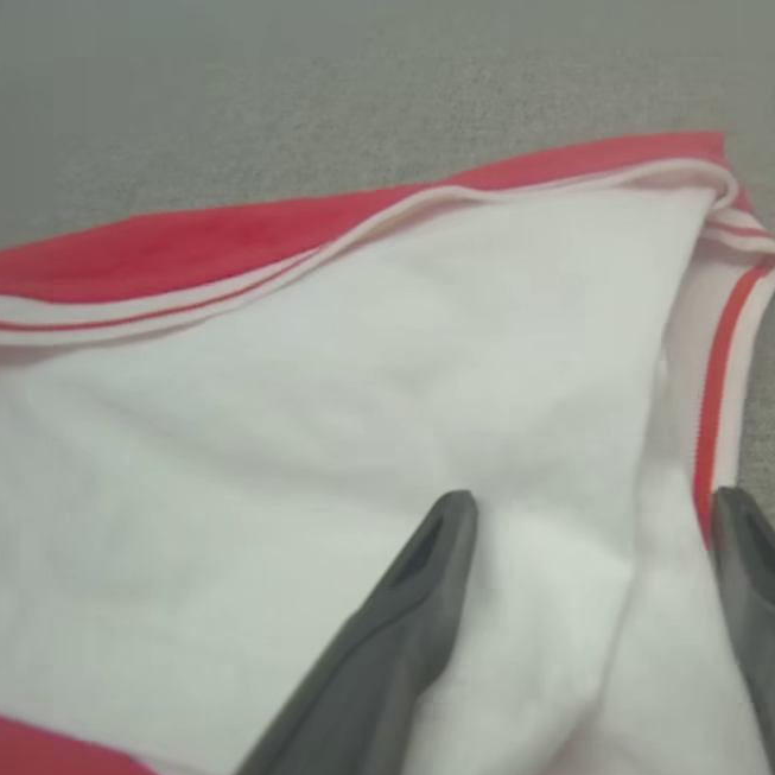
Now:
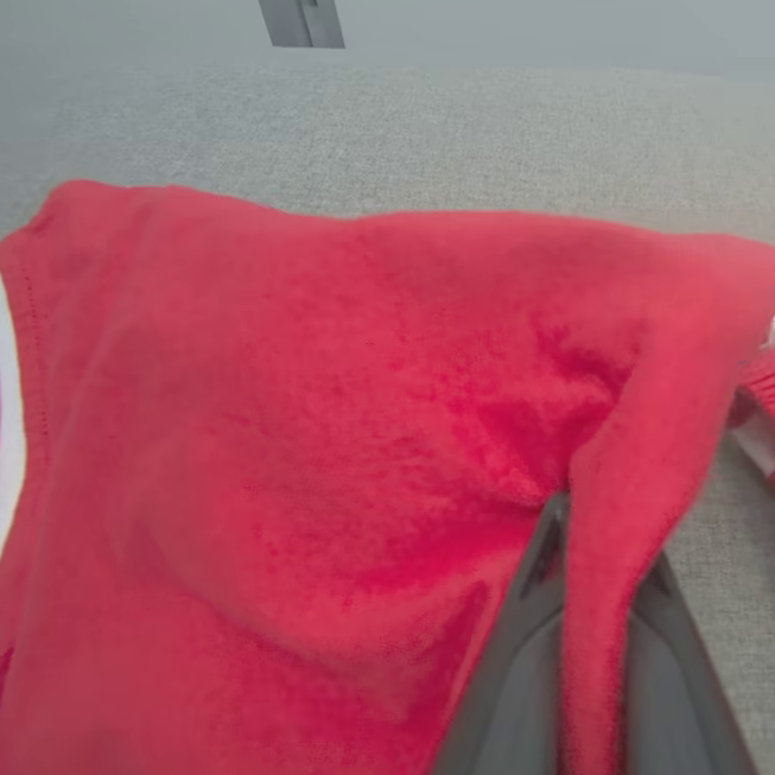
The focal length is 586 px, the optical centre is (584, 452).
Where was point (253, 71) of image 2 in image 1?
[373, 9]
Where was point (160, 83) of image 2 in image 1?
[276, 39]
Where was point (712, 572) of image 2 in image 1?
out of view
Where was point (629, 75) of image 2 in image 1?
out of view
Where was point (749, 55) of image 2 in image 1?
out of view
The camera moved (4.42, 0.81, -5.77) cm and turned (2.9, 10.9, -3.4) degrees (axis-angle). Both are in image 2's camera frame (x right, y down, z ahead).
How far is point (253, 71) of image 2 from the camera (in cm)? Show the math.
Match in image 1: (373, 9)
Lens distortion: too large to triangulate
Estimated depth ~ 31.0 cm
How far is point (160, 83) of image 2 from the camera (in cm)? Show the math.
Match in image 1: (276, 39)
Lens distortion: too large to triangulate
Estimated depth ~ 29.6 cm
